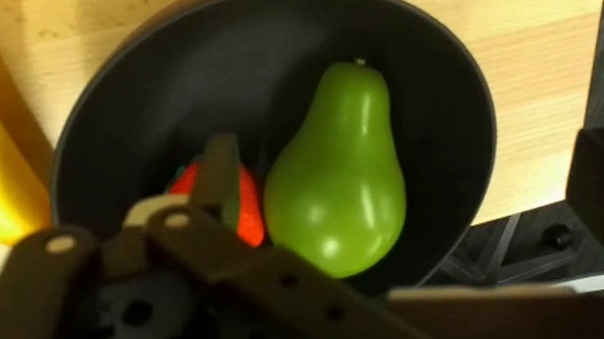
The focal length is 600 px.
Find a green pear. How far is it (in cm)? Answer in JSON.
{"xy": [333, 195], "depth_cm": 28.2}
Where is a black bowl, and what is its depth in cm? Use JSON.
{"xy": [213, 72], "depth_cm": 28.6}
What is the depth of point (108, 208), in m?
0.28
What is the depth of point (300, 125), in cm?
30.8
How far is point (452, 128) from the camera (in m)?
0.29
